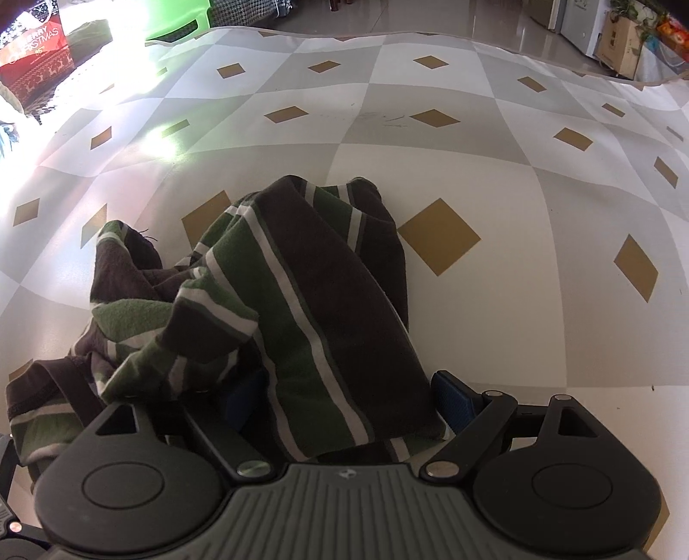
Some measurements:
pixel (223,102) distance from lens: 38.9cm
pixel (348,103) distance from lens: 33.8cm
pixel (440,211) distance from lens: 20.9cm
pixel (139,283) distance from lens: 12.5cm
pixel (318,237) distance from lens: 13.1cm
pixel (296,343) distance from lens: 12.2cm
